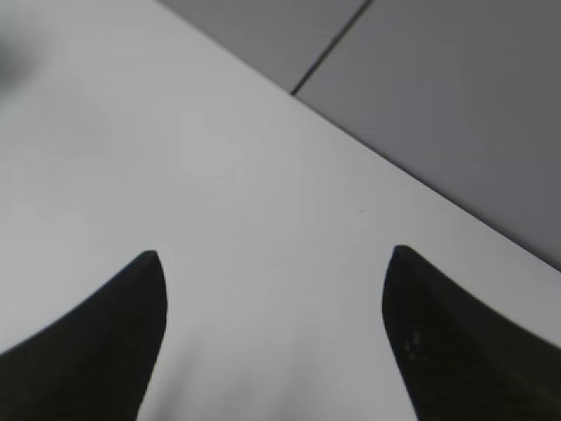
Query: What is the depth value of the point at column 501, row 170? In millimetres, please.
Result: Around 348 mm.
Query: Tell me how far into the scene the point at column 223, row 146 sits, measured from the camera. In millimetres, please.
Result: Around 319 mm.
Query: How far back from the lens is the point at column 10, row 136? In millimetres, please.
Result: Around 269 mm.
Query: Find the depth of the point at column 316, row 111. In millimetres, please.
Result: Around 370 mm.
